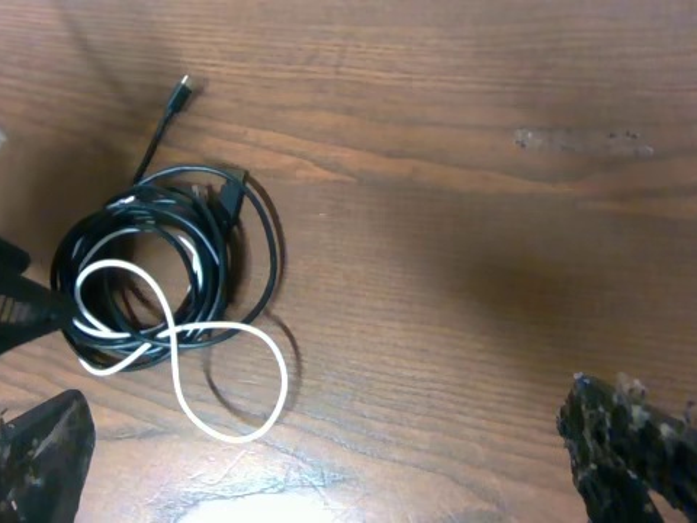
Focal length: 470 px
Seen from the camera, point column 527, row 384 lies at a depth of 26.8 centimetres.
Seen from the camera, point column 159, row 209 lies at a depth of 29.9 centimetres.
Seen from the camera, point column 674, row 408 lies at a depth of 25.7 centimetres.
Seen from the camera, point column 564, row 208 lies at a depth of 29.6 centimetres.
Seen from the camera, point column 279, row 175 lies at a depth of 32.3 centimetres.
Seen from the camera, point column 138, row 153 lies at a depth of 34.0 centimetres.
